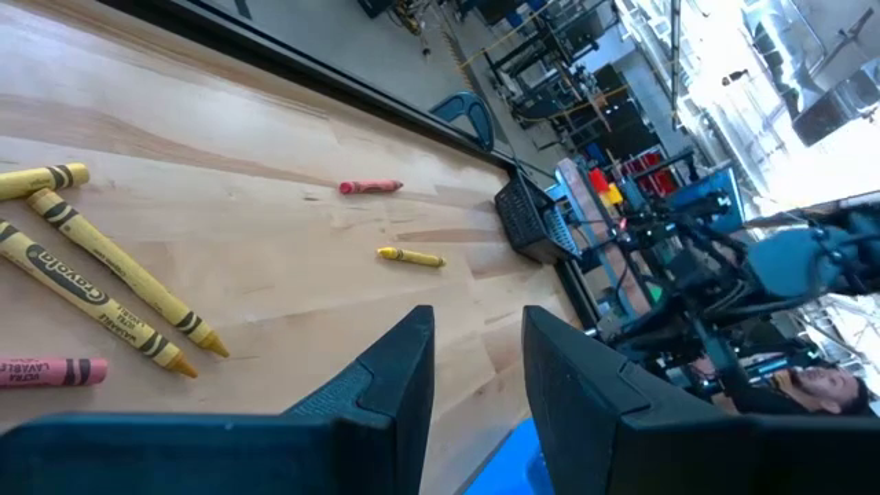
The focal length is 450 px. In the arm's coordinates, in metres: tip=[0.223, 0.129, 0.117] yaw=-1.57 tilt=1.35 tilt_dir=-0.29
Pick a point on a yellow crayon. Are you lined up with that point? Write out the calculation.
Yellow crayon: at (59, 213)
Going straight down, the gripper lands at: (181, 476)
Gap right in the picture: about -0.088 m
Gap up in the picture: about 0.064 m
Picture right, in the arm's axes = (cos(yaw), sin(yaw)) = (cos(-1.57), sin(-1.57)) = (0.001, -1.000)
Picture up, in the arm's axes = (-sin(yaw), cos(yaw)) = (1.000, 0.001)
Move = gap right * picture right + gap up * picture up = -0.088 * (0.001, -1.000) + 0.064 * (1.000, 0.001) = (0.064, 0.088) m
Goal = tip + move = (0.223, 0.129) + (0.064, 0.088) = (0.287, 0.217) m
Distance to move = sqrt(0.064^2 + 0.088^2) = 0.109 m
Lined up (within 0.02 m)? 0.109 >= 0.02, so no
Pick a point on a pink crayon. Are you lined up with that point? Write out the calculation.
Pink crayon: at (25, 371)
Going straight down, the gripper lands at: (181, 476)
Gap right in the picture: about -0.063 m
Gap up in the picture: about 0.009 m
Picture right, in the arm's axes = (cos(yaw), sin(yaw)) = (cos(-1.57), sin(-1.57)) = (0.001, -1.000)
Picture up, in the arm's axes = (-sin(yaw), cos(yaw)) = (1.000, 0.001)
Move = gap right * picture right + gap up * picture up = -0.063 * (0.001, -1.000) + 0.009 * (1.000, 0.001) = (0.009, 0.063) m
Goal = tip + move = (0.223, 0.129) + (0.009, 0.063) = (0.232, 0.192) m
Distance to move = sqrt(0.009^2 + 0.063^2) = 0.064 m
Lined up (within 0.02 m)? 0.064 >= 0.02, so no
